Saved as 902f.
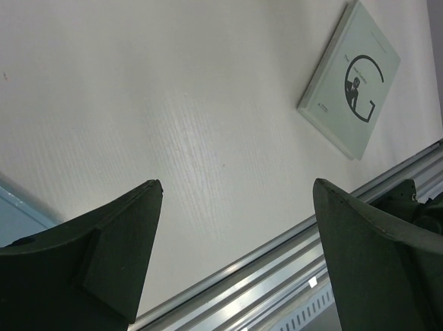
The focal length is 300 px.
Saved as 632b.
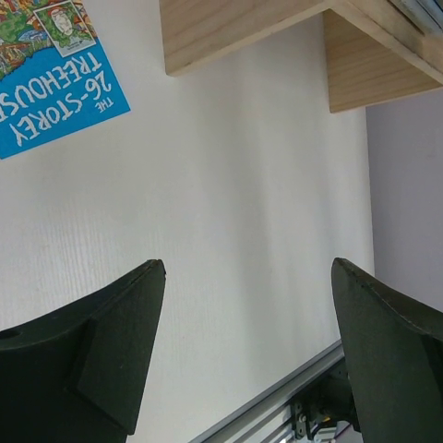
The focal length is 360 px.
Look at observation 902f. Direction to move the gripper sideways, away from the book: left.
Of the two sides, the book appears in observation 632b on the left.
